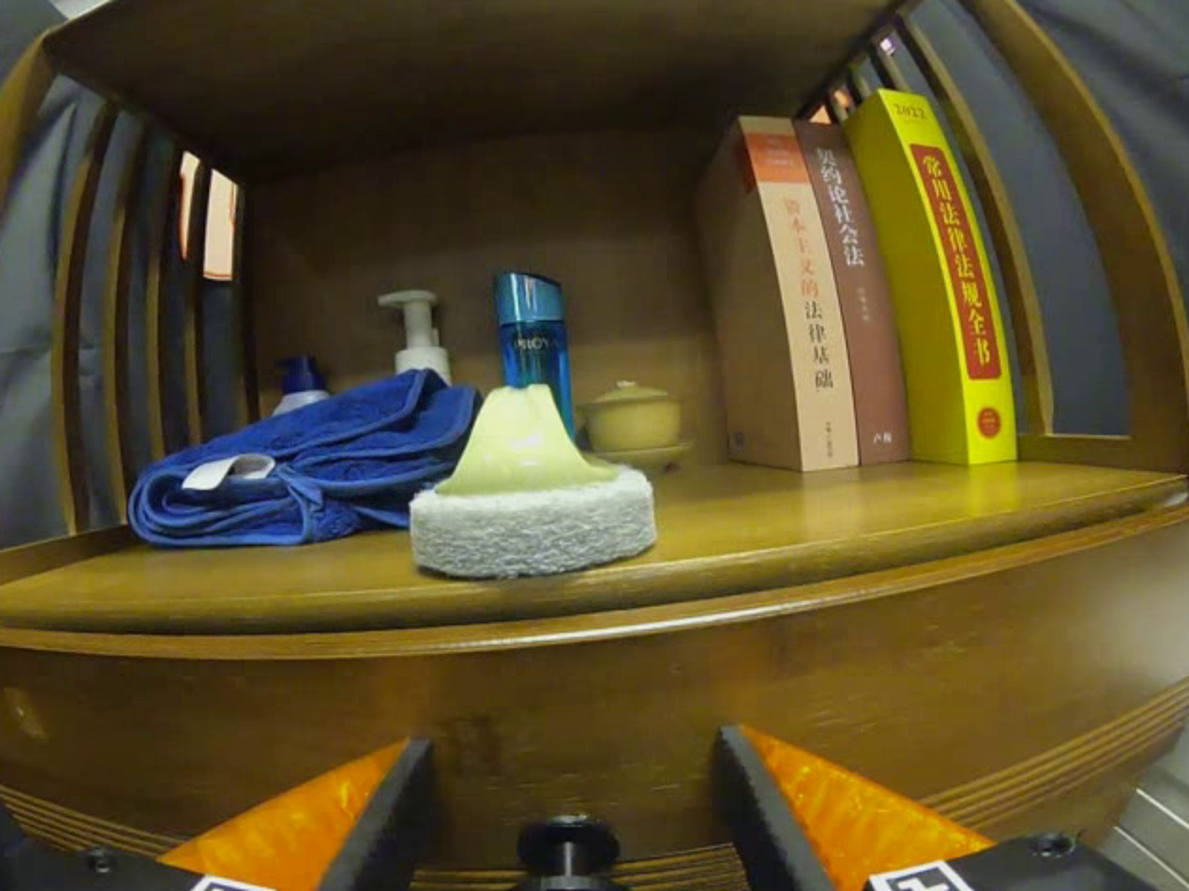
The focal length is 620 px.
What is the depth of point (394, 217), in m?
0.529
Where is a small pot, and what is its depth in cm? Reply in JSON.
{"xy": [634, 417], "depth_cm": 46.1}
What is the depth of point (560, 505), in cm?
18.4
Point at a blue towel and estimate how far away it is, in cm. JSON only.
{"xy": [358, 449], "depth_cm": 30.2}
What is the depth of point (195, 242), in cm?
41.7
